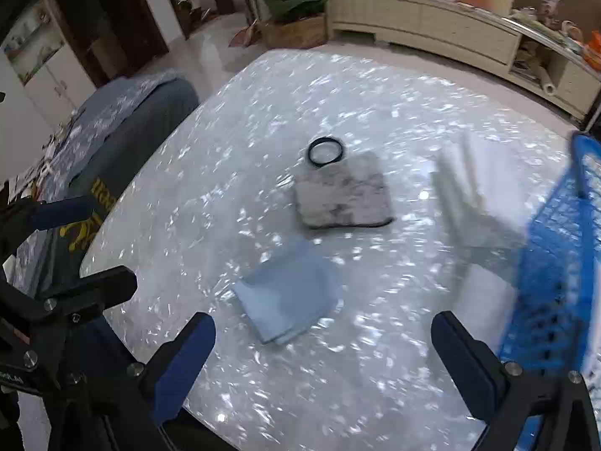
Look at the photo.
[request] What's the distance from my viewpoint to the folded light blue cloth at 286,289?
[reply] About 225 mm from the camera.
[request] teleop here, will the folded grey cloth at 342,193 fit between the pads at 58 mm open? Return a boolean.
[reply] false
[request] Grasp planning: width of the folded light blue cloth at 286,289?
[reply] The folded light blue cloth at 286,289: about 92 mm.
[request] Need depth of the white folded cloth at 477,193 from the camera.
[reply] About 200 mm from the camera.
